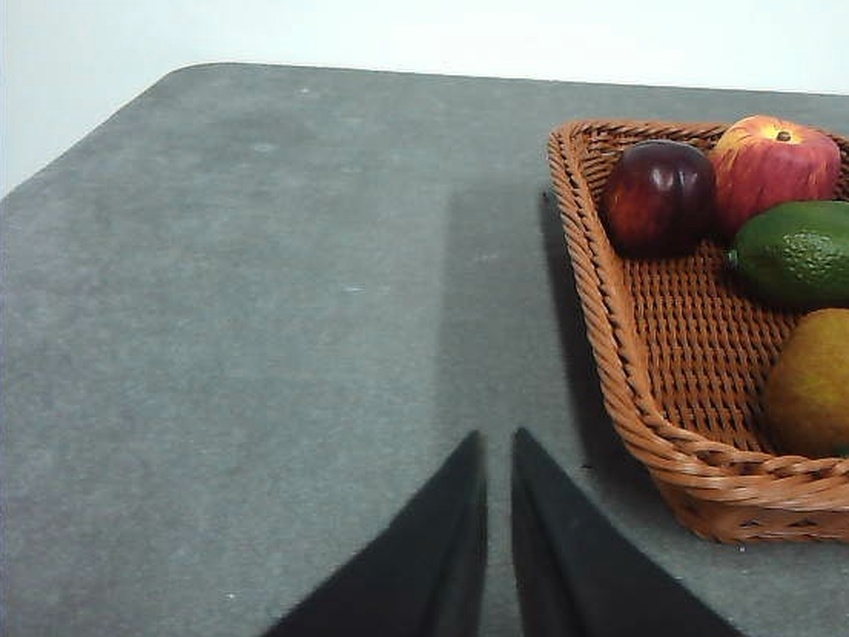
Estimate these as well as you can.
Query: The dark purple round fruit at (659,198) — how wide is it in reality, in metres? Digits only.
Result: 0.060
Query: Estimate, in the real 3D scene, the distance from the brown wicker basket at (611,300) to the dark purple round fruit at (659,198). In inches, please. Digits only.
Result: 4.6
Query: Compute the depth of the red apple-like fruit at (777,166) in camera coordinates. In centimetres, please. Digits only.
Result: 36.9
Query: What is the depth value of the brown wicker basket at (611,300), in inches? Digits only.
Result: 10.6
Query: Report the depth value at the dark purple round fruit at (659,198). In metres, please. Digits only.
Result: 0.366
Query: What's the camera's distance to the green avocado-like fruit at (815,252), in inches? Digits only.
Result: 13.1
